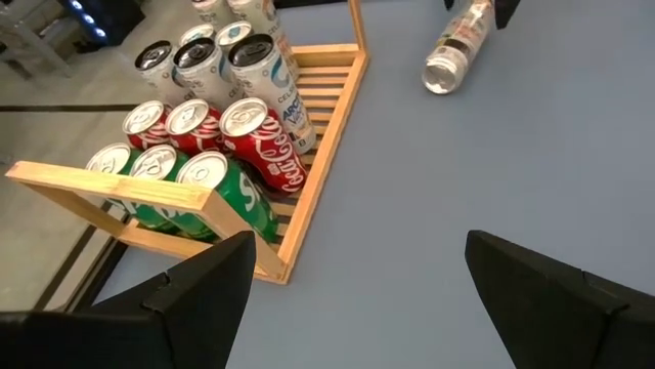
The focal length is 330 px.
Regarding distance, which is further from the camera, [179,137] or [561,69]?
[561,69]

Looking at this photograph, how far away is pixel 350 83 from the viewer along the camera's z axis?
485 millimetres

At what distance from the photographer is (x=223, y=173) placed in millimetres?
291

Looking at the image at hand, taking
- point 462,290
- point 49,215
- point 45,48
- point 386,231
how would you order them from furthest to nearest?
point 45,48 > point 49,215 > point 386,231 > point 462,290

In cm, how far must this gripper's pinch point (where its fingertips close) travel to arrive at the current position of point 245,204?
22.0

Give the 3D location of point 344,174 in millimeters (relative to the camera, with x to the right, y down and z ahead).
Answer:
(18, -15, 419)

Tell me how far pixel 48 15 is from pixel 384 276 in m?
4.426

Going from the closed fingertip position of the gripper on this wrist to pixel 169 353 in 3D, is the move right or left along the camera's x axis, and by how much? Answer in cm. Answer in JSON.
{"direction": "left", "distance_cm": 4.0}

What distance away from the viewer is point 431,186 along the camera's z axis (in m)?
0.382

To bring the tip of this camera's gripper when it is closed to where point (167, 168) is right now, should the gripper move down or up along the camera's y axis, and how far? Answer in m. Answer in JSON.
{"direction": "up", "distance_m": 0.036}

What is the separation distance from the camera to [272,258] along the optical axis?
1.041ft

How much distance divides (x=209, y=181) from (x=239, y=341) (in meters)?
0.165

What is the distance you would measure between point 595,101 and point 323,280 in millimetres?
383

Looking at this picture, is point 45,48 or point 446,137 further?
point 45,48

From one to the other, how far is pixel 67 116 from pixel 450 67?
10.517 feet

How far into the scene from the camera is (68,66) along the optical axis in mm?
3188

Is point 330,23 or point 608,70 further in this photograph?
point 330,23

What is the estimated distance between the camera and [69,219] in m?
1.845

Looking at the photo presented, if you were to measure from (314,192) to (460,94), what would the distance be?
0.244 m

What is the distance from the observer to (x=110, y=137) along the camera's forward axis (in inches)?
90.81

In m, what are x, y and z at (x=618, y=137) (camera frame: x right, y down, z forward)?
(0.316, -0.053, 0.359)

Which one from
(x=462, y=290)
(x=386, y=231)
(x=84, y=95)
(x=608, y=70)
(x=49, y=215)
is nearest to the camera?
(x=462, y=290)

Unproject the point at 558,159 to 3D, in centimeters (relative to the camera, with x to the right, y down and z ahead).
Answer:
(25.2, -3.0, 36.3)

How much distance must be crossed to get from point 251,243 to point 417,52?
1.657 feet

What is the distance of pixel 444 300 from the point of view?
0.308 metres

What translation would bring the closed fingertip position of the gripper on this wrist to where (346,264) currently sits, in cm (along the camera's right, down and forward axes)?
(0.7, 6.4, 24.2)

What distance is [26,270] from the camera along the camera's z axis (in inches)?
67.82
